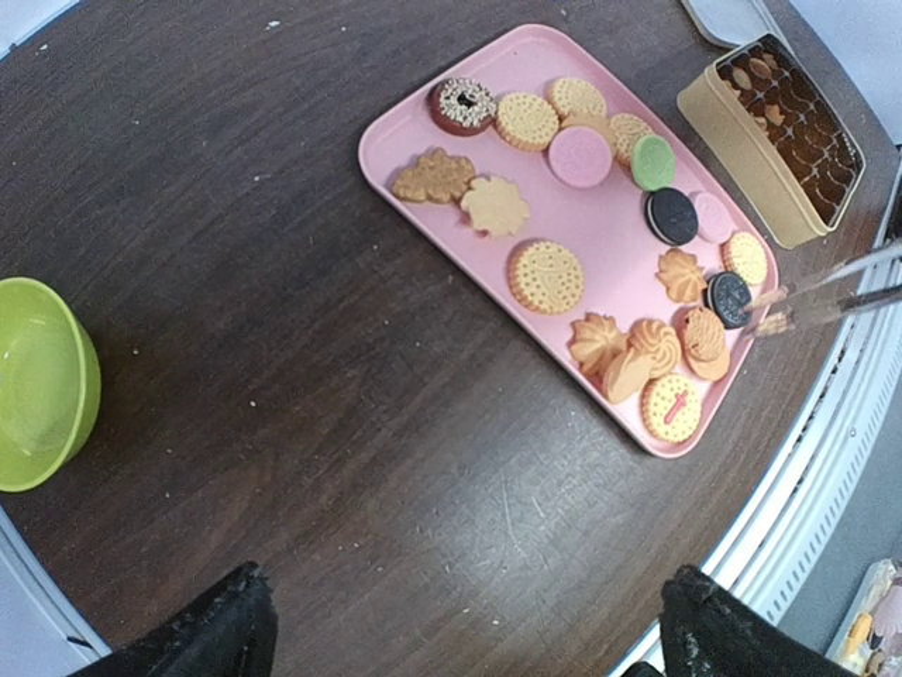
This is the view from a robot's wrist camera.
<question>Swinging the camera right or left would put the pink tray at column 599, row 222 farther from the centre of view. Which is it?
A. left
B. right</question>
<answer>A</answer>
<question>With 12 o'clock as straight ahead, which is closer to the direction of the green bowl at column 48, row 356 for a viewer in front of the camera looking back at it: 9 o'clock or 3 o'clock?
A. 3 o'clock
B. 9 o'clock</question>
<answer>A</answer>
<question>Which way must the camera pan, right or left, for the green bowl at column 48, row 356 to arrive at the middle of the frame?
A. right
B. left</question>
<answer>B</answer>
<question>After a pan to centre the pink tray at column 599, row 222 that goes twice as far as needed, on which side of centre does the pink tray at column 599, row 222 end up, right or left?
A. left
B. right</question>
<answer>A</answer>
